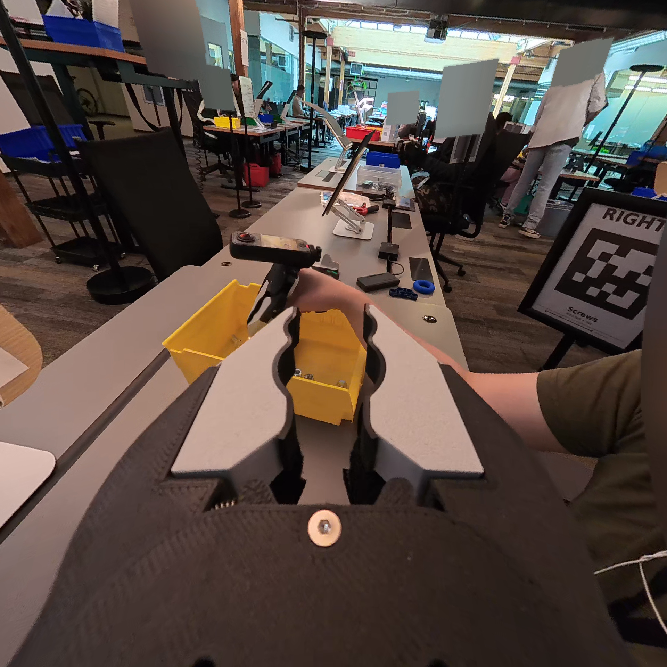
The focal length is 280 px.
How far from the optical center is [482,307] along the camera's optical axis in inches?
85.19

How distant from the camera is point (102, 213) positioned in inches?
77.67

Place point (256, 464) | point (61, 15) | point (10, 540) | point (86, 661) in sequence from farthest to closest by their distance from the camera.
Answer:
point (61, 15)
point (10, 540)
point (256, 464)
point (86, 661)

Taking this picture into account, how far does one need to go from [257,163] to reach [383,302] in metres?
4.602

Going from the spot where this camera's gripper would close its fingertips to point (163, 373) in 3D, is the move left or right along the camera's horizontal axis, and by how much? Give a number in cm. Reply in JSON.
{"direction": "left", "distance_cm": 29.9}

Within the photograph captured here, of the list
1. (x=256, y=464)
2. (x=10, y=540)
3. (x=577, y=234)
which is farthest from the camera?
(x=577, y=234)

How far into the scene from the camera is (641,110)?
440.0 cm

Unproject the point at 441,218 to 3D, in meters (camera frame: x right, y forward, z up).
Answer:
(0.763, 1.985, 0.814)

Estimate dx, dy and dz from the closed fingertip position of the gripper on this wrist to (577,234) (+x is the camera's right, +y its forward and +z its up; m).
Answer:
(0.521, 0.443, 0.197)

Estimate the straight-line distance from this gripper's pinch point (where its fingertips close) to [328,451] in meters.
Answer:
0.319

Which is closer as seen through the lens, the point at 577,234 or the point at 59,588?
the point at 59,588

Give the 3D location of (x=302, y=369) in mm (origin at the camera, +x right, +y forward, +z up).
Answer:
(-59, 527, -68)

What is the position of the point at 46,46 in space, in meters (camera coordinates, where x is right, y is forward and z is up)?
(-1.523, 1.484, 1.523)

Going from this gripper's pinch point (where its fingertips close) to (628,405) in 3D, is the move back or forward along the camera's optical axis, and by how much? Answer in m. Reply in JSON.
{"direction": "forward", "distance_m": 0.149}

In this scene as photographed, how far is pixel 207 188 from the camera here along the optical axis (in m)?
3.960

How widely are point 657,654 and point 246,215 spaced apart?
11.909ft

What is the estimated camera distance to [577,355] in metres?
1.778

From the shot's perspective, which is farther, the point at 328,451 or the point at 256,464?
the point at 328,451

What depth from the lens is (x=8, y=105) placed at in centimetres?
338.9

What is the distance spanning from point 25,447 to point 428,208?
2.196m

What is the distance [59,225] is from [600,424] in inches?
150.43

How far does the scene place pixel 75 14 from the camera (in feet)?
4.807

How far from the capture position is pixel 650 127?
4.414 m

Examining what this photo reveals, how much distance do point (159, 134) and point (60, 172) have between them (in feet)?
4.281

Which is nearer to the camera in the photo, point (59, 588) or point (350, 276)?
point (59, 588)

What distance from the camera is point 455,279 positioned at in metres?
2.477

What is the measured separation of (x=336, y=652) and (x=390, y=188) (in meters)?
2.009
